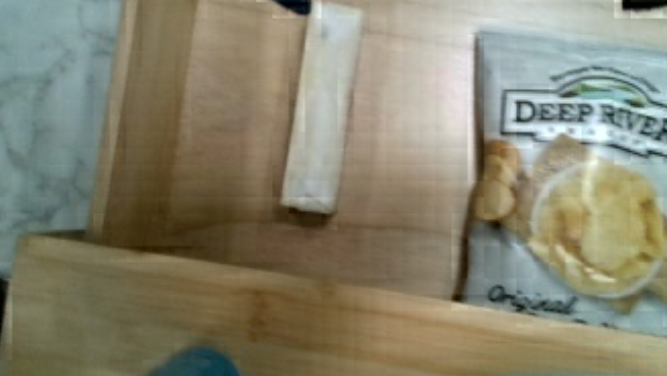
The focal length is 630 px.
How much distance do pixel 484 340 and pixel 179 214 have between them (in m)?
0.202

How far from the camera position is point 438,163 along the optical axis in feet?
1.229

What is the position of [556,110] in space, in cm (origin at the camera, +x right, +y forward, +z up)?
(12.0, 33.8, 4.2)

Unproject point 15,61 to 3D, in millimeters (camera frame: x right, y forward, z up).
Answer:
(-217, 431, 86)

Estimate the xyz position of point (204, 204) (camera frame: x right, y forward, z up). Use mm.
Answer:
(-79, 385, -10)

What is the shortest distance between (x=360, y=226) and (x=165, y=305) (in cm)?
13.4

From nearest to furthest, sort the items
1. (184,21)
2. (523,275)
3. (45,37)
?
(523,275), (184,21), (45,37)

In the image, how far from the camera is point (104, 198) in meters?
0.305

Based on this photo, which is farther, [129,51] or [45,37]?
[45,37]

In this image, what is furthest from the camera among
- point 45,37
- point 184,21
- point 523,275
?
point 45,37

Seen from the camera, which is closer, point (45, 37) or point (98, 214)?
point (98, 214)

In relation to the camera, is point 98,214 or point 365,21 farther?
point 365,21

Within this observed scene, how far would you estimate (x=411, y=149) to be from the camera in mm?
377

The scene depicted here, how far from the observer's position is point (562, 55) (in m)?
0.352

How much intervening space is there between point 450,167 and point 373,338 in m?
0.137

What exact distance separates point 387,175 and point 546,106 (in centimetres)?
9.8

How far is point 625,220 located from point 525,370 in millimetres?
111

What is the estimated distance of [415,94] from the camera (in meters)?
0.378

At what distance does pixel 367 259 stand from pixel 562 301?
111mm

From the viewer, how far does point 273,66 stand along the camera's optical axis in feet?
1.265

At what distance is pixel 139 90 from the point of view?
0.323 meters

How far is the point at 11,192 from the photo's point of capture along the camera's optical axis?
42.7 centimetres

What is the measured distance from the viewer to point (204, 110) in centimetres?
38.7
